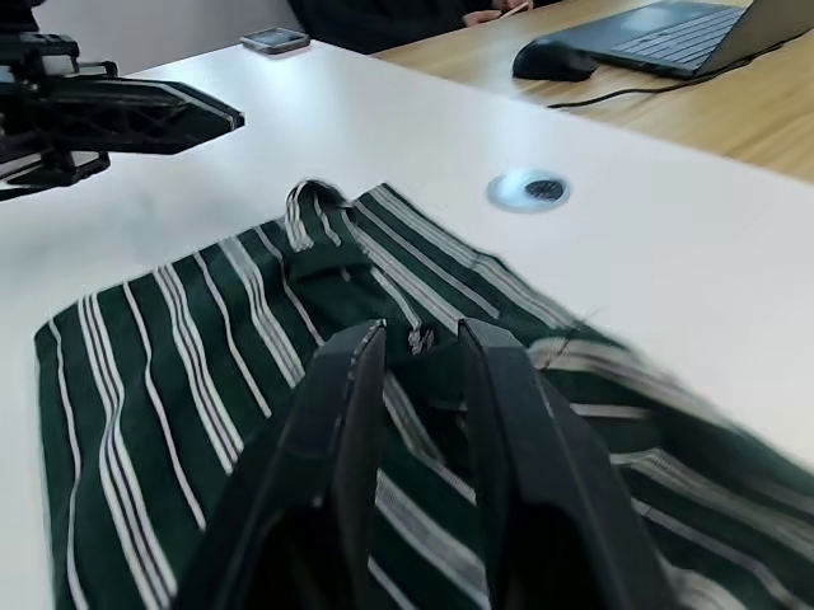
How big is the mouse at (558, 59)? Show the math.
True size: about 9.6 cm
Endpoints: (516, 57), (597, 62)
Size in pixels = sqrt((597 - 516)^2 + (62 - 57)^2) = 81 px
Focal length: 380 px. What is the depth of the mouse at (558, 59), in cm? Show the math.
Distance from the camera = focal length * true size / size in pixels = 380 * 9.6 / 81 = 45.0 cm
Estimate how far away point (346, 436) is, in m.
0.06
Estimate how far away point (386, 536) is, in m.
0.14
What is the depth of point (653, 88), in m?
0.43
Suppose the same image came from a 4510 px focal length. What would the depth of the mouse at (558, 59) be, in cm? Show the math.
Distance from the camera = focal length * true size / size in pixels = 4510 * 9.6 / 81 = 534.5 cm
